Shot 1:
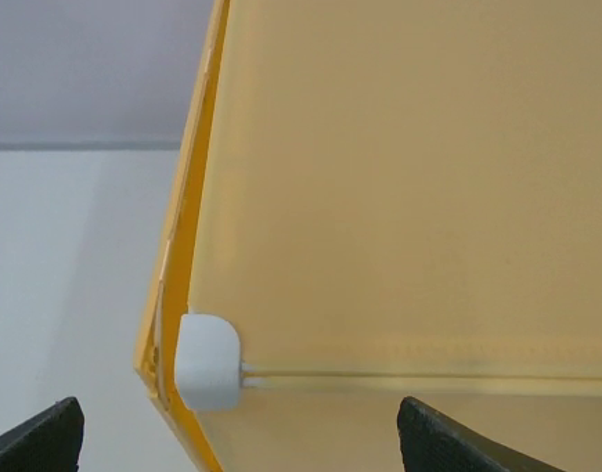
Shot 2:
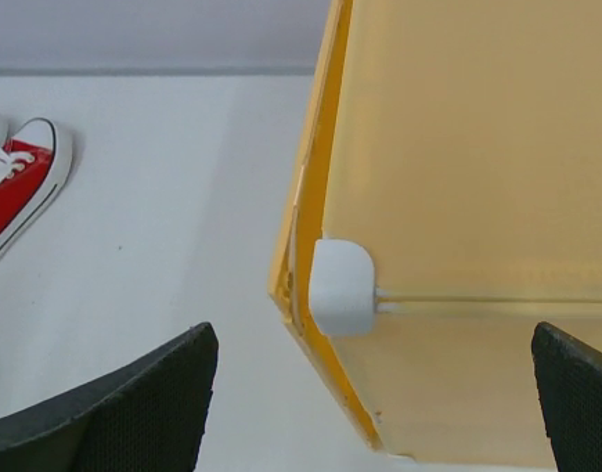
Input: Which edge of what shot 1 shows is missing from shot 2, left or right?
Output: right
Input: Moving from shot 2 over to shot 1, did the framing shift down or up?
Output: up
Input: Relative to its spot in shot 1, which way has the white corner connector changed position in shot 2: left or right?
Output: right
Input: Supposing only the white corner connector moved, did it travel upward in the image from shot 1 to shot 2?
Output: yes
